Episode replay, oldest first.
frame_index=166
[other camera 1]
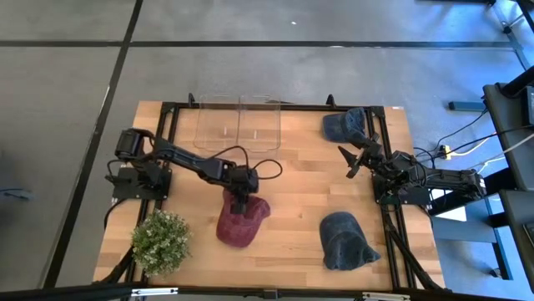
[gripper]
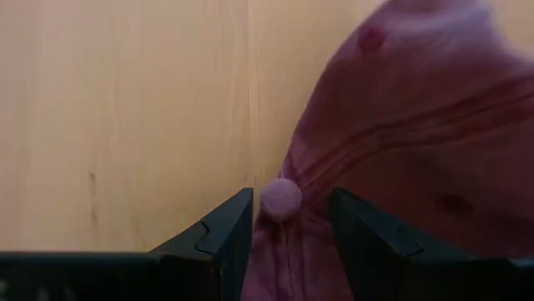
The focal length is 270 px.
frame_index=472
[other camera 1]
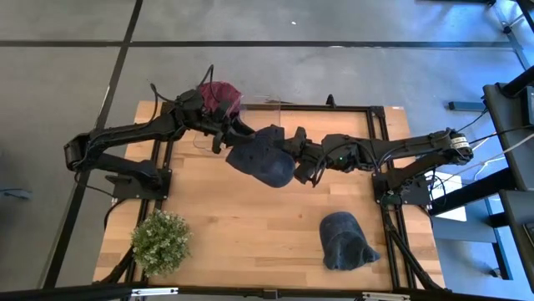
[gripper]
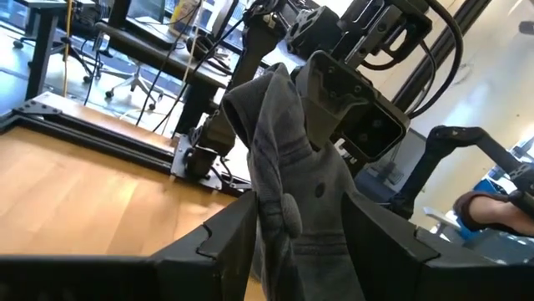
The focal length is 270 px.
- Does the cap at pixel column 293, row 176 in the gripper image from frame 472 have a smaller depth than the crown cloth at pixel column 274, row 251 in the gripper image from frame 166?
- no
